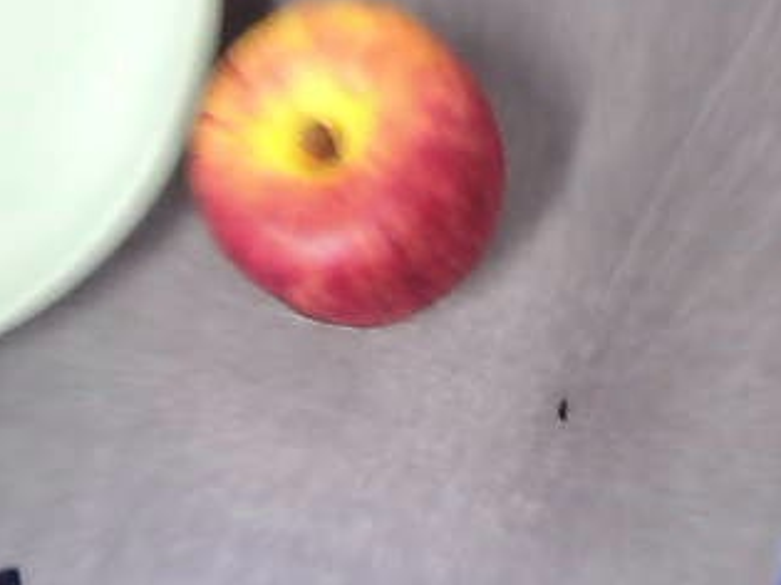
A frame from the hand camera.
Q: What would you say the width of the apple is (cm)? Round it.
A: about 7 centimetres
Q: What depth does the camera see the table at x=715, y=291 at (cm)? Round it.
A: about 29 centimetres
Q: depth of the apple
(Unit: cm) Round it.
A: about 24 centimetres
